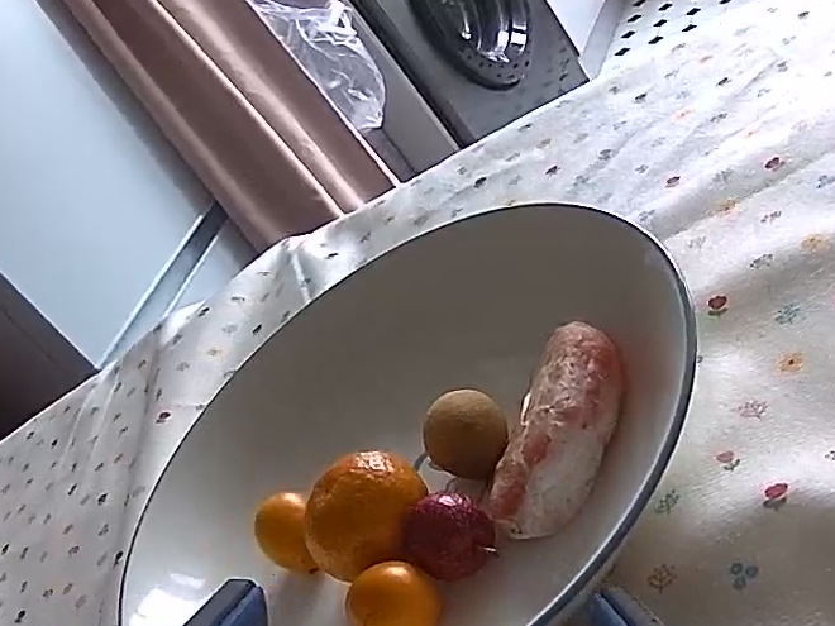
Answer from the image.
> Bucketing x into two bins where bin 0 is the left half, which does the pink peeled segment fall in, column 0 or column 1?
column 1
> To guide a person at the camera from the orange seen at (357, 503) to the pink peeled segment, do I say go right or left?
right
